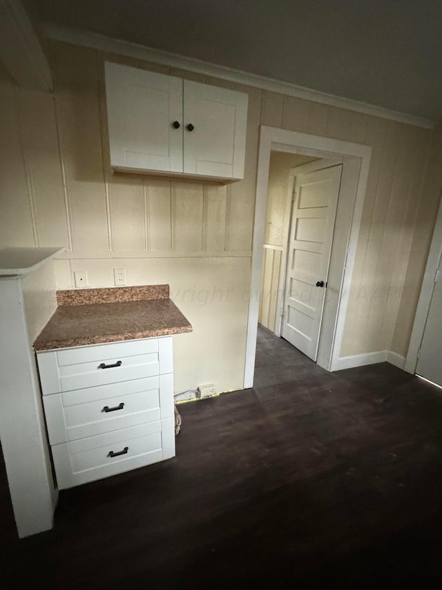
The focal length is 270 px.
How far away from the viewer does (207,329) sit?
2.24 m

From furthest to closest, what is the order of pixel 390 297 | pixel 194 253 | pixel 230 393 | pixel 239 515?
pixel 390 297, pixel 230 393, pixel 194 253, pixel 239 515

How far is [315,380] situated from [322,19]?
2.62 m

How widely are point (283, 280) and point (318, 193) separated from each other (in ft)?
3.65

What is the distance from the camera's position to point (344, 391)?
100 inches

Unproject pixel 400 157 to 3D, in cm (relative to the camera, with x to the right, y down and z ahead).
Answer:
(167, -128, 254)

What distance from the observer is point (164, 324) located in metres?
1.49

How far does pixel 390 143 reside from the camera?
2475 mm

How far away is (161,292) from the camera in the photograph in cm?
199

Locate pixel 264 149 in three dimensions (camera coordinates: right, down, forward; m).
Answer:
(0.33, -1.08, 2.03)

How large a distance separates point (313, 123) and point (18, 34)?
189 cm

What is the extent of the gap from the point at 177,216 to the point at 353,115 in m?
1.72

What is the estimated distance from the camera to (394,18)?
130 centimetres

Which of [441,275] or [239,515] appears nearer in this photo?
[239,515]

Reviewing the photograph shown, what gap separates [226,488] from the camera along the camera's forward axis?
1564 millimetres

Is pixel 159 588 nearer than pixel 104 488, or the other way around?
pixel 159 588

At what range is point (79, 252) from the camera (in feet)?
5.75

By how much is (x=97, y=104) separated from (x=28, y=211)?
74cm

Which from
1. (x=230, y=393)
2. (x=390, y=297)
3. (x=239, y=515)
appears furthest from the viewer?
(x=390, y=297)

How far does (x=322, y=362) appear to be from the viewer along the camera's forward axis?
9.70 feet

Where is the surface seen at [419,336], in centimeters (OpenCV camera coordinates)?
(202, 42, 278)

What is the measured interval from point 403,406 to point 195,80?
2.99 metres

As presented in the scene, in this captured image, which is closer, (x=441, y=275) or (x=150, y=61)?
(x=150, y=61)
